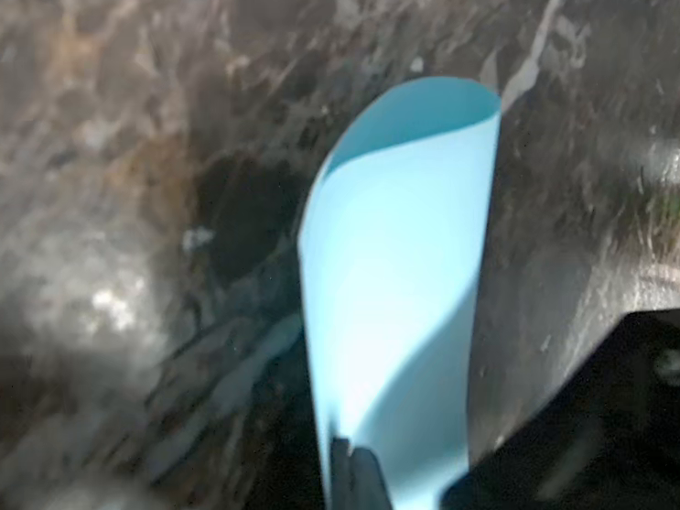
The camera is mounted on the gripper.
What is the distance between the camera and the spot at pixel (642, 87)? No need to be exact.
around 18 centimeters

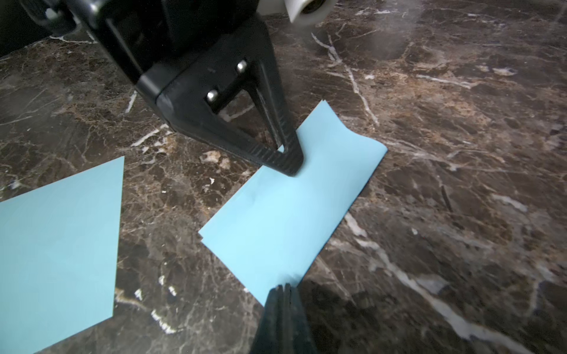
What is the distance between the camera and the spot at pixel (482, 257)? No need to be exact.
around 10 centimeters

